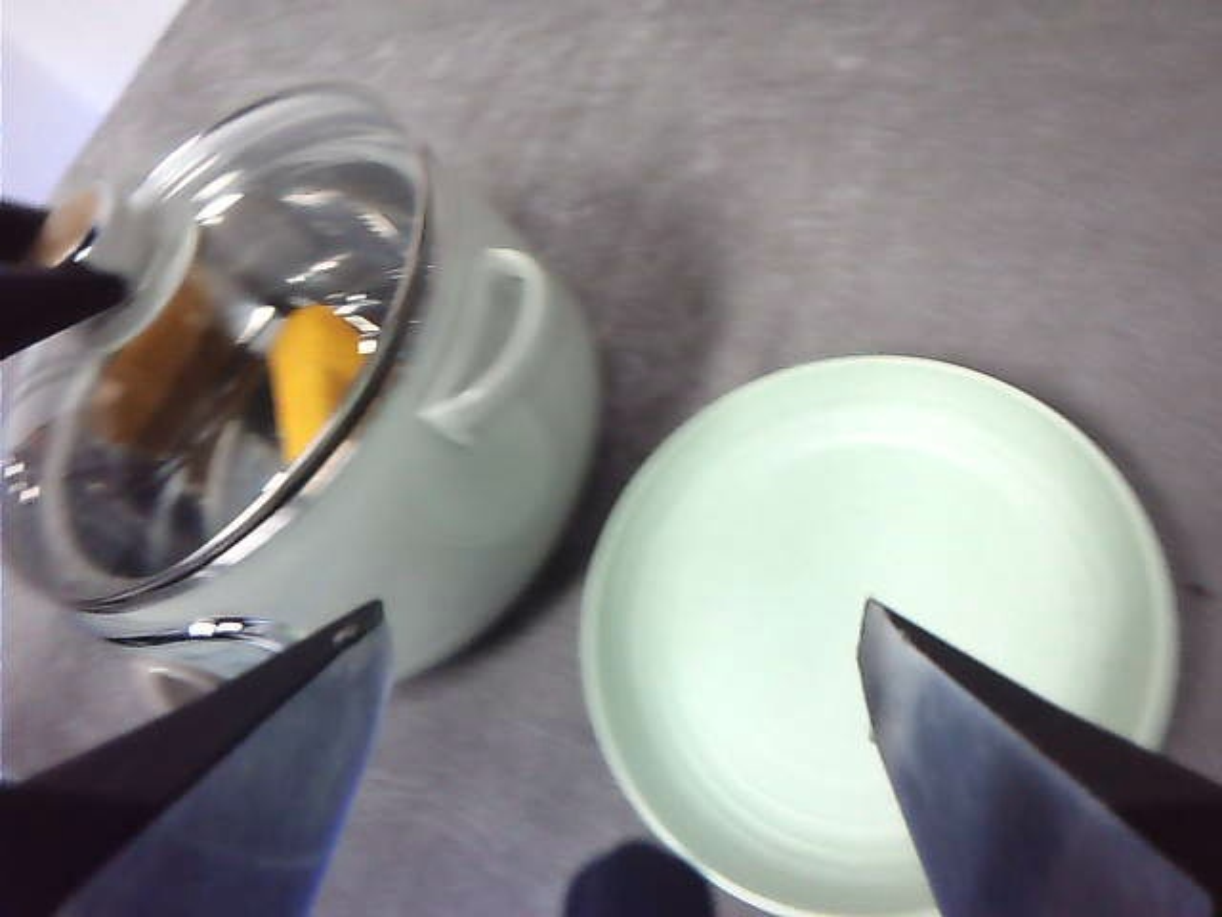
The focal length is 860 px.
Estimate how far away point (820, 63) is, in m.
0.469
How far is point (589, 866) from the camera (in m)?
0.311
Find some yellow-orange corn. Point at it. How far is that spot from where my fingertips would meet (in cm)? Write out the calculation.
Where the fingertips would meet: at (625, 622), depth ≈ 13.4 cm
Yellow-orange corn: at (310, 373), depth ≈ 39.6 cm
Forward = object depth - fingertip depth = 39.6 - 13.4 = 26.2 cm
Right of the fingertips ≈ -14.5 cm
Down from the fingertips ≈ -6.4 cm
Total distance = sqrt(forward^2 + right^2 + down^2) = sqrt(26.2^2 + (-14.5)^2 + (-6.4)^2) = 30.6 cm
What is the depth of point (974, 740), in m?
0.082
